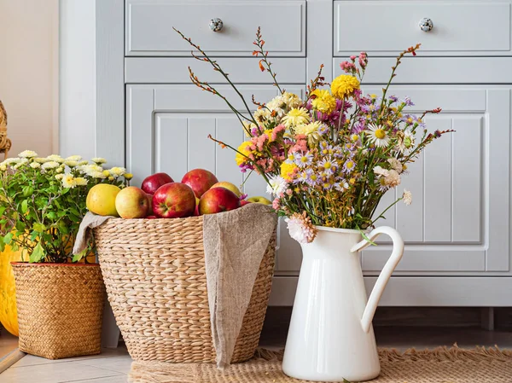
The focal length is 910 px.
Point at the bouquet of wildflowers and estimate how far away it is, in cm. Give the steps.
Pixel: (327, 147)
Edges: (194, 83), (406, 167)
Span in pixels = √((406 - 194)² + (167 - 83)²) = 228 px
Actual span ≈ 39.5 cm
Distance = focal length · actual span / span in pixels = 910 · 39.5 / 228 = 157.7 cm
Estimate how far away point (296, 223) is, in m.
1.563
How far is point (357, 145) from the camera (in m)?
1.566
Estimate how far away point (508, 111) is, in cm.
193.7
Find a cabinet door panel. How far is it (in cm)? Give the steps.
Pixel: (189, 144)
Edges: (128, 86), (300, 252)
Span in pixels = √((300 - 128)² + (252 - 86)²) = 239 px
Actual span ≈ 51.0 cm
Distance = focal length · actual span / span in pixels = 910 · 51.0 / 239 = 194.2 cm
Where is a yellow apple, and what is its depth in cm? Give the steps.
Pixel: (132, 203)
Edges: (115, 199), (148, 206)
Span in pixels = √((148 - 115)² + (206 - 199)²) = 34 px
Actual span ≈ 6.4 cm
Distance = focal length · actual span / span in pixels = 910 · 6.4 / 34 = 171.3 cm
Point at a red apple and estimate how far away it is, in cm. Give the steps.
Pixel: (173, 201)
Edges: (153, 203), (194, 199)
Span in pixels = √((194 - 153)² + (203 - 199)²) = 41 px
Actual span ≈ 7.8 cm
Distance = focal length · actual span / span in pixels = 910 · 7.8 / 41 = 173.1 cm
